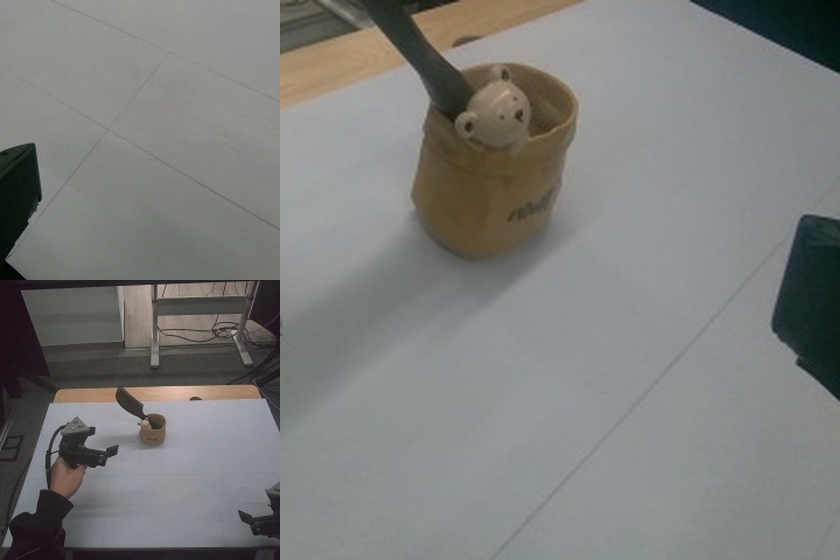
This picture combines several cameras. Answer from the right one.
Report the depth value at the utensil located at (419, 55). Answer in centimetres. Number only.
20.2
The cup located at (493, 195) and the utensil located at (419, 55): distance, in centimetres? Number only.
7.3
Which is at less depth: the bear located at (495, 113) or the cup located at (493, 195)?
bear
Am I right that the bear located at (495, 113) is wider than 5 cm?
no
